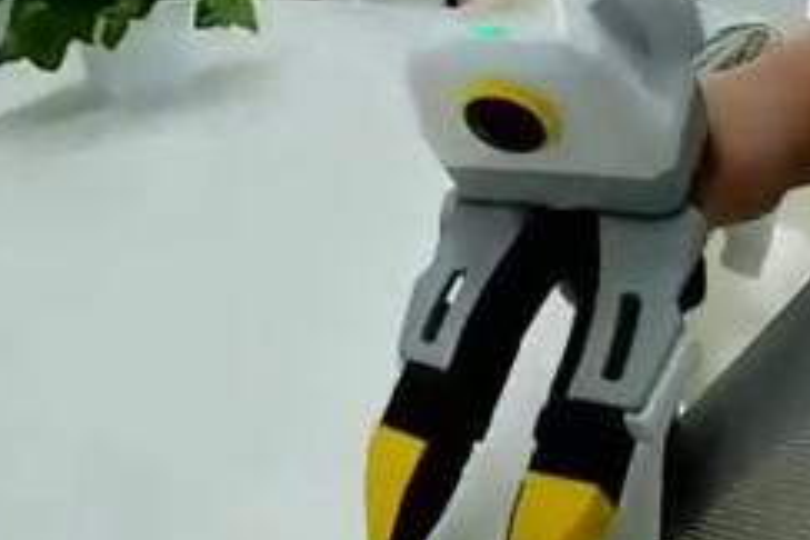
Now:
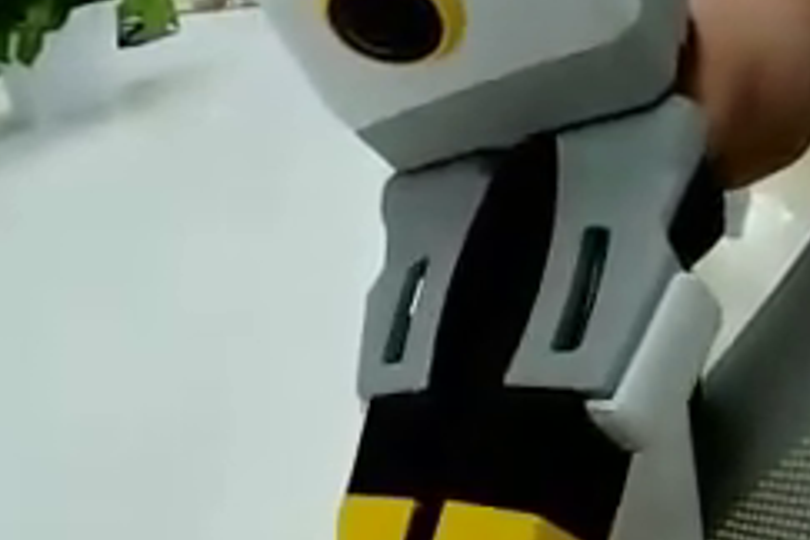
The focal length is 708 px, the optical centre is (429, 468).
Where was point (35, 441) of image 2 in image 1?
[141, 400]
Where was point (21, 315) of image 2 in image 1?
[119, 288]
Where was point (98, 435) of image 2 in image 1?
[198, 399]
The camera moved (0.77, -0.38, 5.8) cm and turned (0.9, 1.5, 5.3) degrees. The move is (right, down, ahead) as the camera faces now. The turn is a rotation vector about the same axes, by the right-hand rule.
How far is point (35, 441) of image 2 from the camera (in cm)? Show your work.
In image 1: (141, 400)
Lens distortion: too large to triangulate
Depth ~ 22.7 cm
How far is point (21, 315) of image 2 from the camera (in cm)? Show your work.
In image 1: (119, 288)
Lens distortion: too large to triangulate
Depth ~ 29.8 cm
